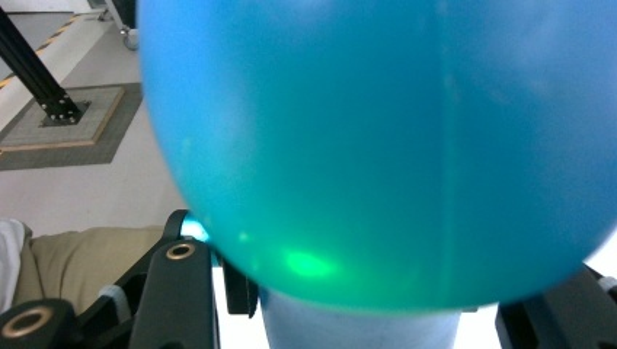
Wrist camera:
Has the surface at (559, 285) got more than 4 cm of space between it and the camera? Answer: yep
